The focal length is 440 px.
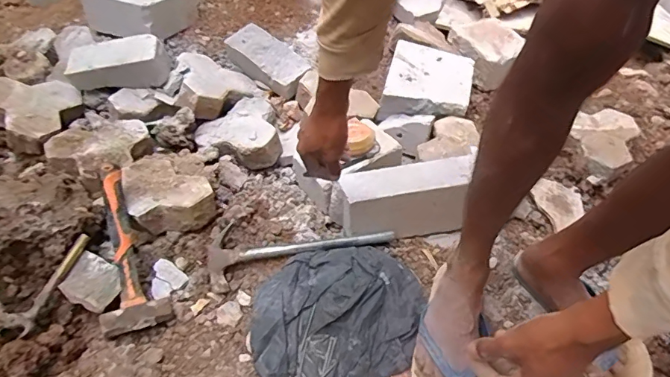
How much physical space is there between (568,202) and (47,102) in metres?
1.138

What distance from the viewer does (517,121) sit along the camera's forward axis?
1.511 feet

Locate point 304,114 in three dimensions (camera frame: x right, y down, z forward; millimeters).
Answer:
(-74, -178, 1063)

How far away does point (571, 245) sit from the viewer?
0.625 metres

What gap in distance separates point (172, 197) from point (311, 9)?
2.416 feet

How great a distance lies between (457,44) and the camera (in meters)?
1.236

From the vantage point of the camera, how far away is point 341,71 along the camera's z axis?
51.8 centimetres

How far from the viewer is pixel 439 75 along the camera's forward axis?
1.075 meters

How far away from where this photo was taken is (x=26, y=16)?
130.0 centimetres

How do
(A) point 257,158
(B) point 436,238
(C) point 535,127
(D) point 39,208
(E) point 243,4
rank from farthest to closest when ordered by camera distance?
(E) point 243,4
(A) point 257,158
(B) point 436,238
(D) point 39,208
(C) point 535,127

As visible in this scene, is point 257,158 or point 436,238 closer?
point 436,238

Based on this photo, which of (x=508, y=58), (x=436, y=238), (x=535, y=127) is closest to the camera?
(x=535, y=127)

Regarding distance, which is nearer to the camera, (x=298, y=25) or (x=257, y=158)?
(x=257, y=158)

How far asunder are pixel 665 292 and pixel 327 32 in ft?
1.248

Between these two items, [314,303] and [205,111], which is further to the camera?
[205,111]

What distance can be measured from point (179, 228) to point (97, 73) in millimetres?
440

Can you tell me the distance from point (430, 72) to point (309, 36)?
1.147 feet

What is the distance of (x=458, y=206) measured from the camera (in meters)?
0.824

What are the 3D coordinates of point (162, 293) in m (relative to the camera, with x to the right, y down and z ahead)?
(-0.295, 0.179, 0.755)

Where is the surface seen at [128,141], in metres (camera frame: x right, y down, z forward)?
(-0.429, -0.098, 0.920)

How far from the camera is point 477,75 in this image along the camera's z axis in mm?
1158

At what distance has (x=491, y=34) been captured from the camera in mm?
1261

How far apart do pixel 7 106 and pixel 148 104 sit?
27.9 cm
